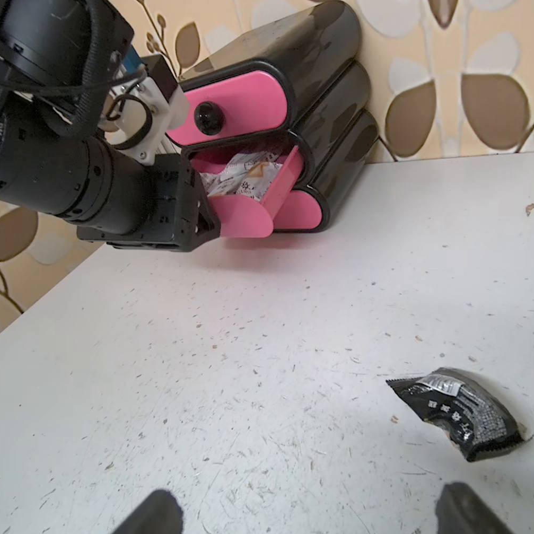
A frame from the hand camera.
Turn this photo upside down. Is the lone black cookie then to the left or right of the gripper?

Left

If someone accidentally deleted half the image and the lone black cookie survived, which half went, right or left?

Left

